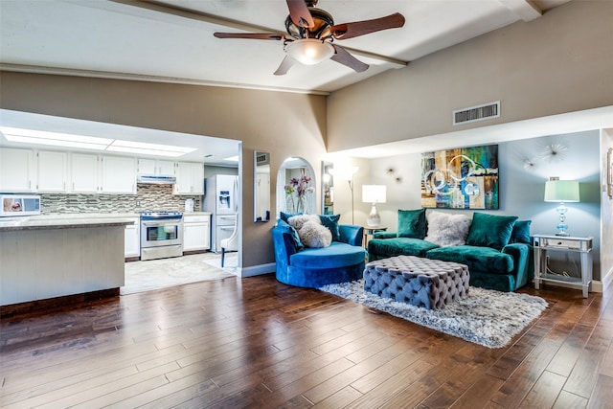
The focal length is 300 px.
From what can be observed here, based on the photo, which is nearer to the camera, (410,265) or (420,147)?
(410,265)

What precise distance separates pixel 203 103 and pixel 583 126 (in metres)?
4.97

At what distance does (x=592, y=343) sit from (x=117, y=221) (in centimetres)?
502

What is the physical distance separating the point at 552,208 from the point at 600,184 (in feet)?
1.94

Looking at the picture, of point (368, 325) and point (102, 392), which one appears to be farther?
point (368, 325)

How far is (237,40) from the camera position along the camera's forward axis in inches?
123

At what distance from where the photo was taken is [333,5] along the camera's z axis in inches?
108

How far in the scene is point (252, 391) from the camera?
1888 millimetres

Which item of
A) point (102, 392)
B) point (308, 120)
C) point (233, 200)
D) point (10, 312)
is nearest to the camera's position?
point (102, 392)

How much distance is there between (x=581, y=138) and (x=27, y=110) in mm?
6621

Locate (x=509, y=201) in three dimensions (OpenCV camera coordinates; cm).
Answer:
(310, -4, 460)

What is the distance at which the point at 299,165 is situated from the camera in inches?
306

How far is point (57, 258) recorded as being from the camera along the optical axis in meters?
3.51

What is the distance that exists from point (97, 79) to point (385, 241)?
15.0ft

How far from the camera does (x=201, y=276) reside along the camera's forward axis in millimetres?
4793

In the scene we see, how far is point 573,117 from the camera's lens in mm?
3230

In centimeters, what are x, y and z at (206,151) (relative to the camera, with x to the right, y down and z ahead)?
(-188, -99, 566)

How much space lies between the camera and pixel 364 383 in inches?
77.6

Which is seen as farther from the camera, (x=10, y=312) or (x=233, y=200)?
(x=233, y=200)

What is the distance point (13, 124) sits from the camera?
3.57m

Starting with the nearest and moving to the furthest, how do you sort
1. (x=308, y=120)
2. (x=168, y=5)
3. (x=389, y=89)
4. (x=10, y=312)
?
(x=168, y=5)
(x=10, y=312)
(x=389, y=89)
(x=308, y=120)

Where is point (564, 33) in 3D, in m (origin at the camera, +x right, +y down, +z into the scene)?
(2.61, -1.73, 3.04)

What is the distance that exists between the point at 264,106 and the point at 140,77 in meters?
1.84
